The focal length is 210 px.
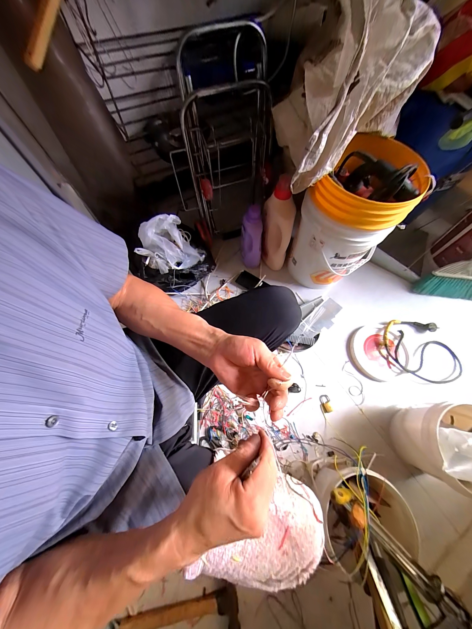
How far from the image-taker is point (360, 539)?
506 mm

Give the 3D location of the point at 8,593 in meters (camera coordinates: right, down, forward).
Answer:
(-0.243, 0.298, 0.227)

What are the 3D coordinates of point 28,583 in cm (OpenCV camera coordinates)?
(-22.4, 29.0, 22.9)

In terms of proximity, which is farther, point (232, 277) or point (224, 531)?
point (232, 277)

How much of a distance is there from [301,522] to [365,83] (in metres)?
0.849

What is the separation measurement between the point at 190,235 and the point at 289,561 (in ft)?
3.185

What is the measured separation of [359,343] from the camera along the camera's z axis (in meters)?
0.868

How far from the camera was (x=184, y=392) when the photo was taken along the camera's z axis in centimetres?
43.0

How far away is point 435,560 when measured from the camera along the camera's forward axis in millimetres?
619

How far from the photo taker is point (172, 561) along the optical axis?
8.39 inches

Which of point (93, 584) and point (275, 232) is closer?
point (93, 584)

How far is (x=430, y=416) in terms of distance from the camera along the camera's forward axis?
0.607m

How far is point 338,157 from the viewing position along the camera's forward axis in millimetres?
526

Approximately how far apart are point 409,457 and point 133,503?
0.783 metres

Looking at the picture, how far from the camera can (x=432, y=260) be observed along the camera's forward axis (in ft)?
3.079

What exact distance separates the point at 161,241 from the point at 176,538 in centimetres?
77.4

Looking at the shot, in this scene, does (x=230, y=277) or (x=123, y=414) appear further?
(x=230, y=277)

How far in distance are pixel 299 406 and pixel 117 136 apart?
114.2 centimetres

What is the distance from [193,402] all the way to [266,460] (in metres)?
0.245

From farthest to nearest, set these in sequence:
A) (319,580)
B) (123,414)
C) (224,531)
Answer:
(319,580) → (123,414) → (224,531)

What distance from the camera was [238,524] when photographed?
0.667 feet

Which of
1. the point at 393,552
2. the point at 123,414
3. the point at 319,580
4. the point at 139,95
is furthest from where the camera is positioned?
the point at 139,95

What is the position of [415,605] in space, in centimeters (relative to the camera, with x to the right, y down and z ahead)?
(37.5, 60.7, 44.3)
